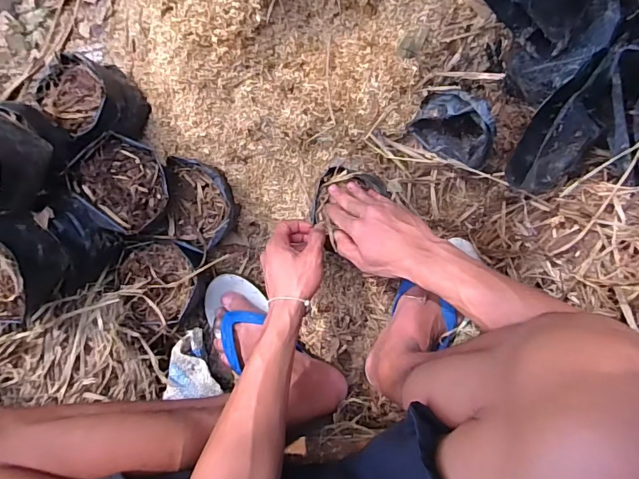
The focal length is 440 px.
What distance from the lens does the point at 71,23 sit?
68.6 cm

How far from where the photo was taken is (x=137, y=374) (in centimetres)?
61.8

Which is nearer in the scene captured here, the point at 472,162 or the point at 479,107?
the point at 479,107

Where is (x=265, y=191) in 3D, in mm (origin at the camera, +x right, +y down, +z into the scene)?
(-79, -72, 658)

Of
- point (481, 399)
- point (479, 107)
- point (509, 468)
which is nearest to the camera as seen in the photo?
point (509, 468)

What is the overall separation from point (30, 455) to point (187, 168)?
14.54 inches

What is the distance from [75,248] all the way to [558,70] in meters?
0.619

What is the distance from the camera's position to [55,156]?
555 mm

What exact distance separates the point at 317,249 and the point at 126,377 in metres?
0.325

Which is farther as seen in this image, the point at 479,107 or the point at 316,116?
the point at 316,116

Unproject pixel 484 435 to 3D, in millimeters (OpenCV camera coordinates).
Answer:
(100, 119, 260)

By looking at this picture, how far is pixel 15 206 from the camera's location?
1.667 feet

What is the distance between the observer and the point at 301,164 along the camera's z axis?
65.5cm

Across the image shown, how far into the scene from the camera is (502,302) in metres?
0.425

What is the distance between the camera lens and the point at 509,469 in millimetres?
231

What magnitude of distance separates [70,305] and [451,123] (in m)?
0.587

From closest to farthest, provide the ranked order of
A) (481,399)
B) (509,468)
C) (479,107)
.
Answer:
(509,468) < (481,399) < (479,107)

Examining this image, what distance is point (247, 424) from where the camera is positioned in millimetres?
428

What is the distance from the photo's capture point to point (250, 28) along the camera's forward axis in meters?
0.564

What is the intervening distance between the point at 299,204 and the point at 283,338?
0.243 meters

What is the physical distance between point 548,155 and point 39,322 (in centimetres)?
65.9

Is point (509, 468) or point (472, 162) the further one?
point (472, 162)

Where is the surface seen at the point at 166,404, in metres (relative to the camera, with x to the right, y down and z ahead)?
(-0.175, 0.190, 0.512)
